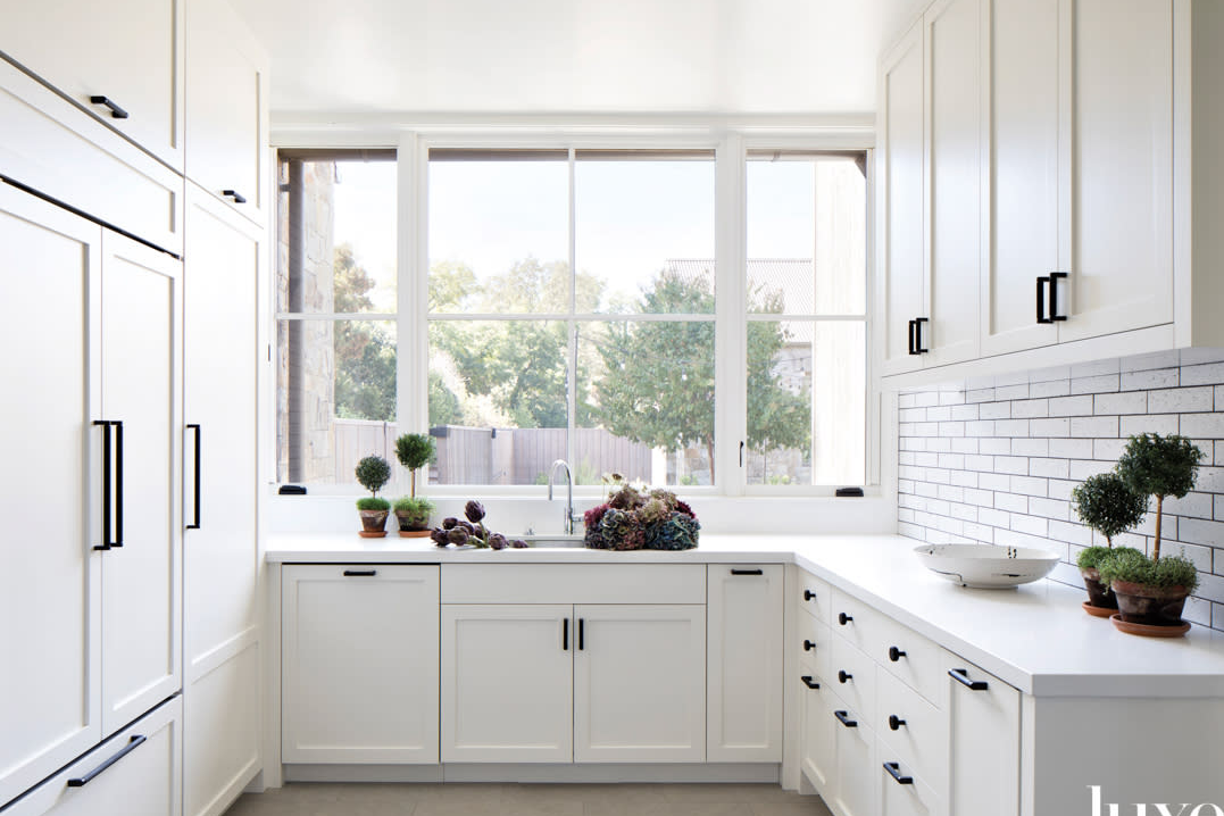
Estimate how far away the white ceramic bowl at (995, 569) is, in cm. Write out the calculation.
Opposite edges: (914, 551), (1059, 559)
Actual size: about 37.7 cm
Size in pixels = sqrt((1059 - 914)^2 + (559 - 551)^2) = 145 px
Focal length: about 790 px
Distance = focal length * actual size / size in pixels = 790 * 37.7 / 145 = 205.4 cm
